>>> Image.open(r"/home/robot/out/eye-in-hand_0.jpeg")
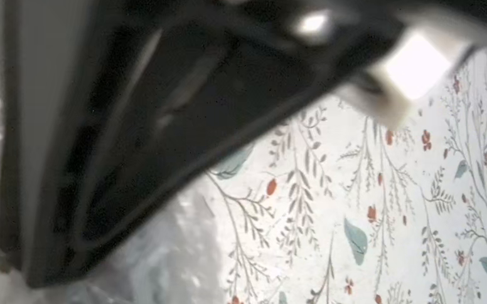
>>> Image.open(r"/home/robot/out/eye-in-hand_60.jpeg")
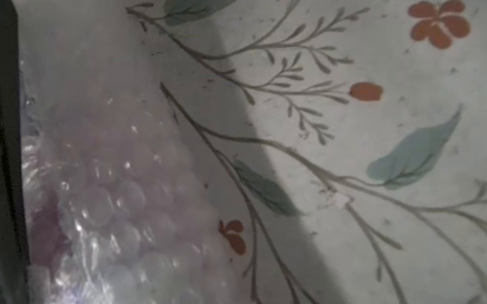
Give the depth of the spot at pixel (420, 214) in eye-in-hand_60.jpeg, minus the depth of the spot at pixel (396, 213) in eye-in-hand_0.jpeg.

-19.1 cm

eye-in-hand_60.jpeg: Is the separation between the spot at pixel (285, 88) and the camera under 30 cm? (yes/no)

yes

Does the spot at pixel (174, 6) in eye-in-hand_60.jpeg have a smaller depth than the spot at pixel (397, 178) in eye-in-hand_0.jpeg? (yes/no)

yes

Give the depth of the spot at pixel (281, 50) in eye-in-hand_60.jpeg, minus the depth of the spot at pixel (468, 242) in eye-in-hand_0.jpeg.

-27.6 cm

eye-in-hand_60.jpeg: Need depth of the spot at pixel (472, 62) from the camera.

approx. 15.3 cm

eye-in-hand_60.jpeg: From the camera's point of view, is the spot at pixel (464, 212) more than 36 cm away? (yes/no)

no

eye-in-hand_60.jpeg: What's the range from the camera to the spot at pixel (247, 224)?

approx. 15.7 cm

